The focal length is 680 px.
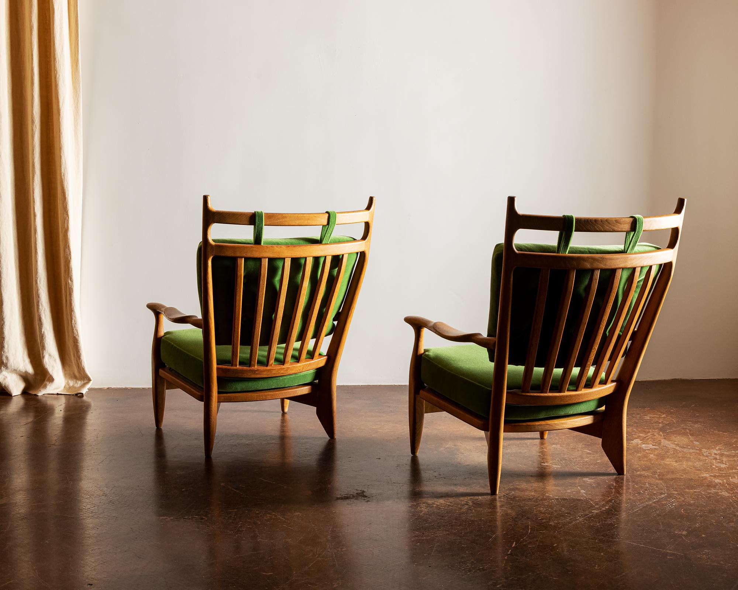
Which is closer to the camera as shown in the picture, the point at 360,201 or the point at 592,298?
the point at 592,298

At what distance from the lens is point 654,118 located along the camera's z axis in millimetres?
4102

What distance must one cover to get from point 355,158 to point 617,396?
208 cm

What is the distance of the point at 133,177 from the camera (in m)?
3.75

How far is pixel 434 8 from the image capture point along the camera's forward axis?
3.92 meters

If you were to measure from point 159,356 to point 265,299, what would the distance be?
0.79 m

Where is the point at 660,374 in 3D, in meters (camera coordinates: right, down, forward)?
(1.82, 0.50, 4.27)

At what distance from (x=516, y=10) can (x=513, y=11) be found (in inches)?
0.7

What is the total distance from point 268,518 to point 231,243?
990 mm

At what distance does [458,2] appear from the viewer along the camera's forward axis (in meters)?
3.94

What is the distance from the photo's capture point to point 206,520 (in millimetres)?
2215

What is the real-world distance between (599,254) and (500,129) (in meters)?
2.00

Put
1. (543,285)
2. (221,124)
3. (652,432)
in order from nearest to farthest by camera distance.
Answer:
(543,285), (652,432), (221,124)

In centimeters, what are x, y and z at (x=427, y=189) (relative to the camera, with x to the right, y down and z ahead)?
(34, -62, 404)

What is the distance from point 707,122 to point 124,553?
3864 millimetres

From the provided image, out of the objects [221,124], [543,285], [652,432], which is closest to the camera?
[543,285]

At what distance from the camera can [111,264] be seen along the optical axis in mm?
3793

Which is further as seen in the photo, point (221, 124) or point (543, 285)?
point (221, 124)

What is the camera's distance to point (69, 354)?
3.67m

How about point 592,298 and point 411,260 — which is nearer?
point 592,298

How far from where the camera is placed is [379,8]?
3877 mm

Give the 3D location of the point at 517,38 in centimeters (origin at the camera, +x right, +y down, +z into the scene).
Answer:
(87, -151, 400)

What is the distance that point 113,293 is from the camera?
382 centimetres
